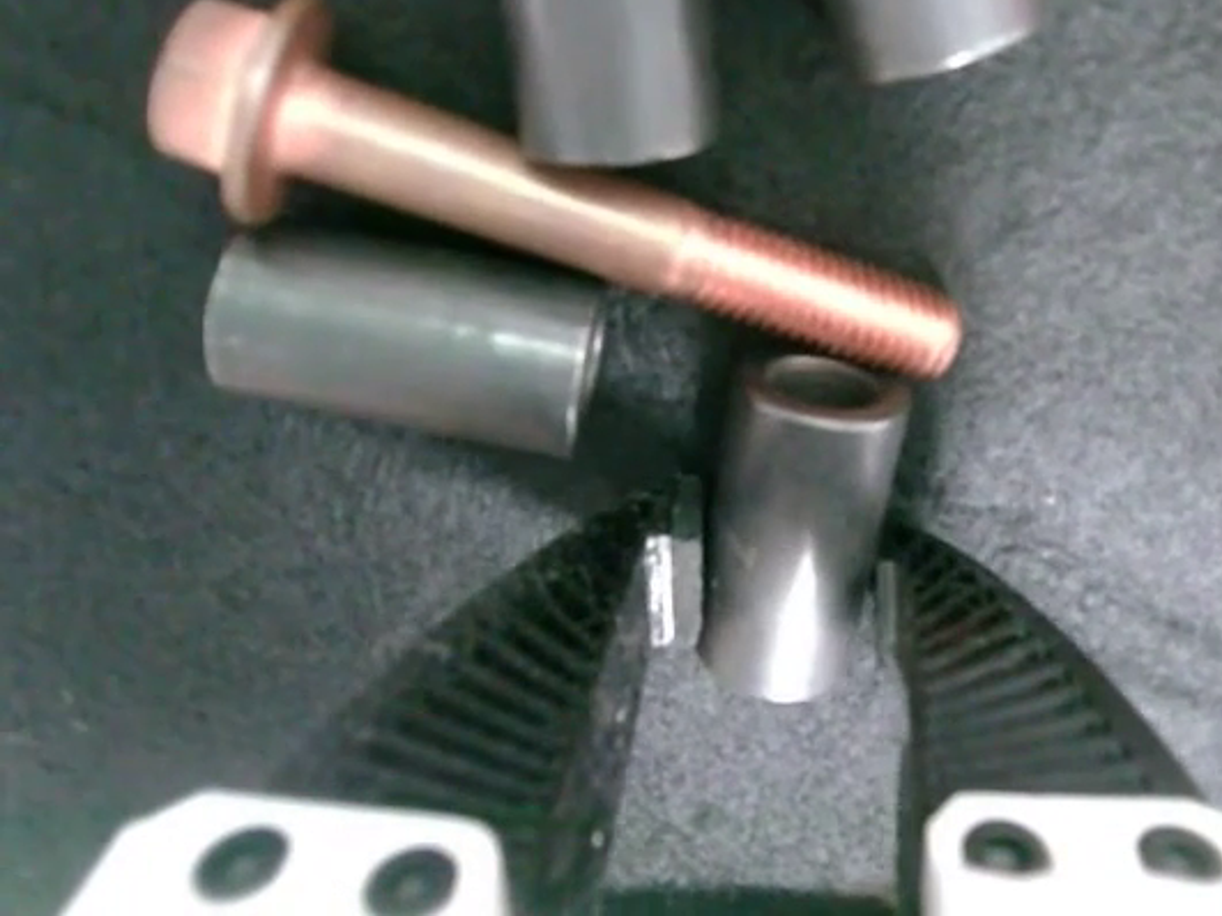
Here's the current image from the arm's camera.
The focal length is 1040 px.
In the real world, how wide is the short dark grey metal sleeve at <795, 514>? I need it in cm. 2.0
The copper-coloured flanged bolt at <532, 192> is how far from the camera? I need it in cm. 11.8
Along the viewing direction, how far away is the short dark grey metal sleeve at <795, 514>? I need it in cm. 11.8
